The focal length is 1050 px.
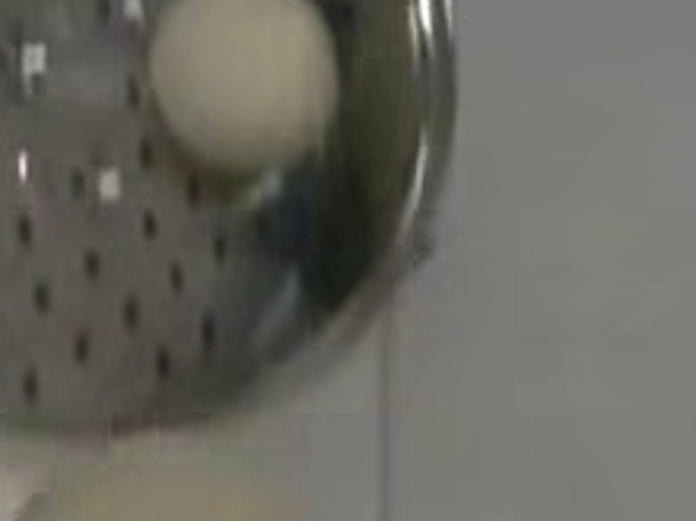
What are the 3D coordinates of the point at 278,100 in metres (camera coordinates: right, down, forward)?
(-0.028, -0.059, 0.408)

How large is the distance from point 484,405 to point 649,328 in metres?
0.122

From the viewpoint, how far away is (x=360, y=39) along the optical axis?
1.403 feet

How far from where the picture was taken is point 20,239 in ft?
1.207

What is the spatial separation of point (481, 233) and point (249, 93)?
29.0 cm

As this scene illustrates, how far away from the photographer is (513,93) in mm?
680

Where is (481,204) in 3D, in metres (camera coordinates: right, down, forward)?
(0.075, -0.031, 0.669)

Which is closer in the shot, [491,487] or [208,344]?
[208,344]

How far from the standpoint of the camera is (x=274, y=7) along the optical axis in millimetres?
414

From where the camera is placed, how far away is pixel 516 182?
67.7cm

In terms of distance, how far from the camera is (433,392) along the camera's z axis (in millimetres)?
616

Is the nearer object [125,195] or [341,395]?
[125,195]

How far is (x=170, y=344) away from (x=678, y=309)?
395 mm

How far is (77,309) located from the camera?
37.4cm

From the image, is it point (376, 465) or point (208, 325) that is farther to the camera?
point (376, 465)

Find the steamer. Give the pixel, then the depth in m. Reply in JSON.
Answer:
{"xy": [17, 93], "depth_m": 0.381}

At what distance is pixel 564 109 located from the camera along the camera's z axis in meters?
0.694

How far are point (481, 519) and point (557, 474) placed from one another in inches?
2.24
